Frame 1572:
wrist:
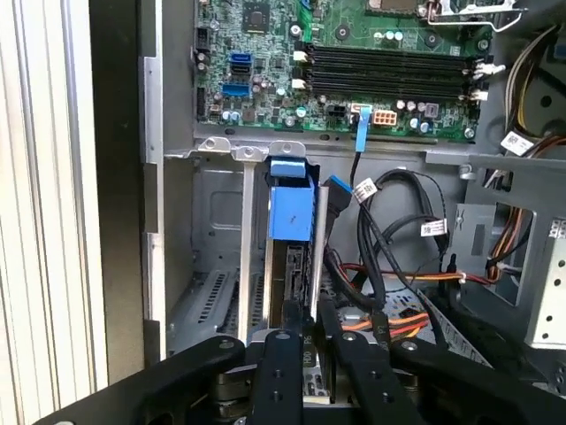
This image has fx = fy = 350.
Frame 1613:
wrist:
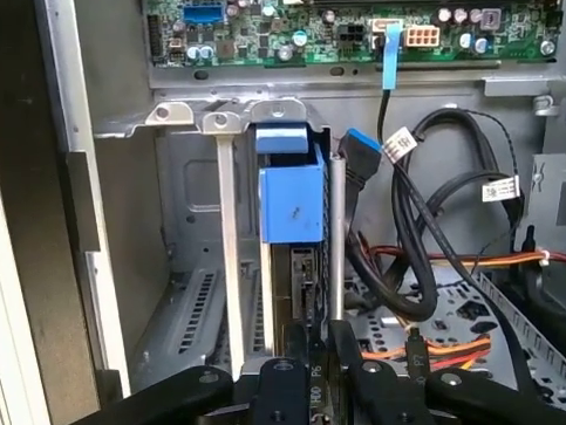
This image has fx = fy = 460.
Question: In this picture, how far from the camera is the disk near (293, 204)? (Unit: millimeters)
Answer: 156 mm

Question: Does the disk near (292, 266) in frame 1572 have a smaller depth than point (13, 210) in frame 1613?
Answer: no

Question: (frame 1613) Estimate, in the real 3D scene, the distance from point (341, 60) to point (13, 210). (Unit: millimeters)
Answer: 203 mm

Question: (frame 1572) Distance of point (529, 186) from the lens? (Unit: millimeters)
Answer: 240 mm

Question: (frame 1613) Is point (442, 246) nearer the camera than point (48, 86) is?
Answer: no

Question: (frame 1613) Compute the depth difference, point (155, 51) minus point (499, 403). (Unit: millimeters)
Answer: 172 mm

